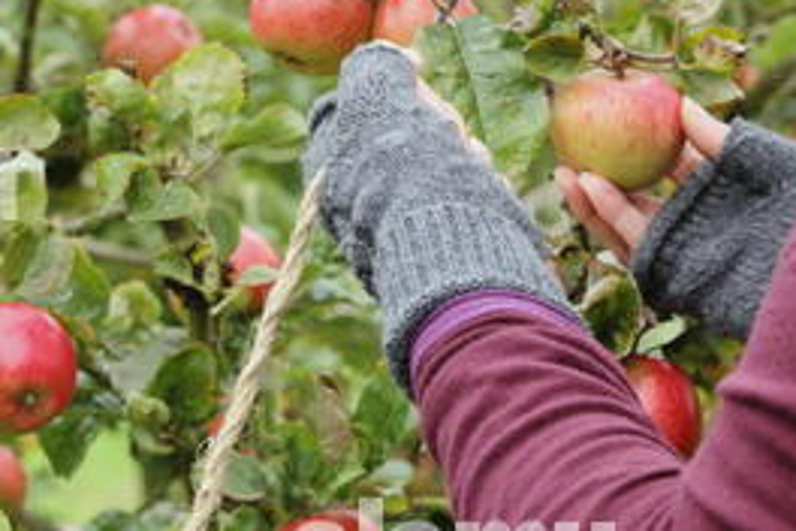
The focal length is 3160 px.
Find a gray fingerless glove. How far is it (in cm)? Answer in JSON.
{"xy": [417, 200], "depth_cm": 133.6}
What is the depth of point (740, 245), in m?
1.583
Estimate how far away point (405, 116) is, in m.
1.378
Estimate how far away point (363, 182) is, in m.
1.373
